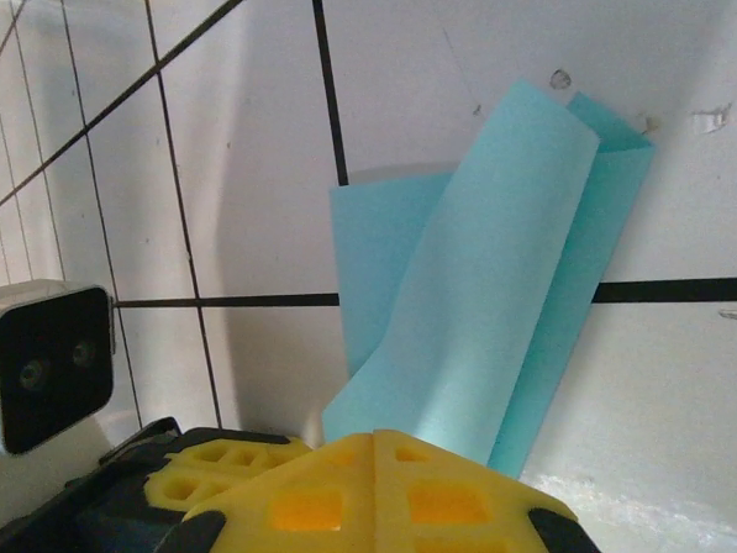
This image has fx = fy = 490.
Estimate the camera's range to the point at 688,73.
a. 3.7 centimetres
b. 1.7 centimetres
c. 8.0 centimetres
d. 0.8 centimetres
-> c
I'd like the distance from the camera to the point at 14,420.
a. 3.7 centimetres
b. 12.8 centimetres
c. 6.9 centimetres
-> b
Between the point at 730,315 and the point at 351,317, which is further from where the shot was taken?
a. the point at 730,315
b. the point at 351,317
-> b
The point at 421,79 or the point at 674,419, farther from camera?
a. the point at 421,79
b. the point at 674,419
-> a
